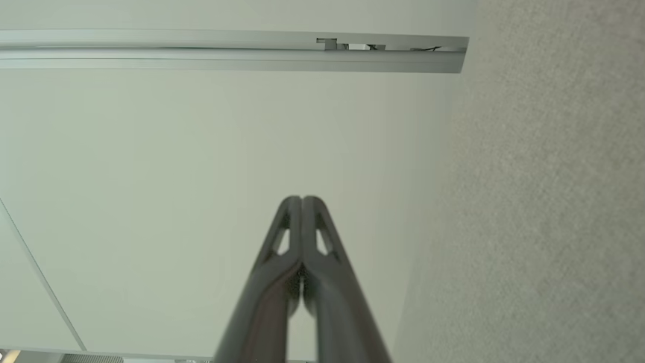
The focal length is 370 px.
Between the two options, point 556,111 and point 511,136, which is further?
point 511,136

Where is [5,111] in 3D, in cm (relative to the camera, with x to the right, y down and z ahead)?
(-63.5, -14.2, 69.1)

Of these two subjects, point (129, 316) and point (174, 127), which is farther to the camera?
point (129, 316)

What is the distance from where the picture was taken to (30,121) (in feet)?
2.317

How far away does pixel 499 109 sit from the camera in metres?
0.270

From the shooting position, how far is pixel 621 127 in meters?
0.160

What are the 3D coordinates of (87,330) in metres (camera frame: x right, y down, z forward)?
(-0.747, 0.474, 1.108)

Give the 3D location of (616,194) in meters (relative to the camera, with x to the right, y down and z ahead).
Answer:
(0.129, 0.006, 0.162)

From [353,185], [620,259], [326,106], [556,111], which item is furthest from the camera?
[353,185]

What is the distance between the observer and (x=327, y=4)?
0.607 metres

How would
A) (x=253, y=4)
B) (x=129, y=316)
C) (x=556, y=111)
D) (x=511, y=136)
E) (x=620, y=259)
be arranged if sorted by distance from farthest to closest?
1. (x=129, y=316)
2. (x=253, y=4)
3. (x=511, y=136)
4. (x=556, y=111)
5. (x=620, y=259)

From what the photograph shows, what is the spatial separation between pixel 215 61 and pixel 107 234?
53.5 centimetres

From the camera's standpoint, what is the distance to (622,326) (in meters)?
0.157

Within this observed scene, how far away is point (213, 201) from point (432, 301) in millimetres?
573

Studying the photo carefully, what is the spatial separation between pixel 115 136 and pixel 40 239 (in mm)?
408

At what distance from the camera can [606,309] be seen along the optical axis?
0.165 m

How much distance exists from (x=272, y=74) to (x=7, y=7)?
47.3cm

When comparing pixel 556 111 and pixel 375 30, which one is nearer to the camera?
pixel 556 111

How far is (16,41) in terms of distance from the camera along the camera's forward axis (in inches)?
24.67

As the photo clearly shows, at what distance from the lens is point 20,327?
1063 millimetres

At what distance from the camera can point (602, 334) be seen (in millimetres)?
167

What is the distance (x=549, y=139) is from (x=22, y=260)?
46.48 inches

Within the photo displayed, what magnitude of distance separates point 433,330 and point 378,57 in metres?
0.468
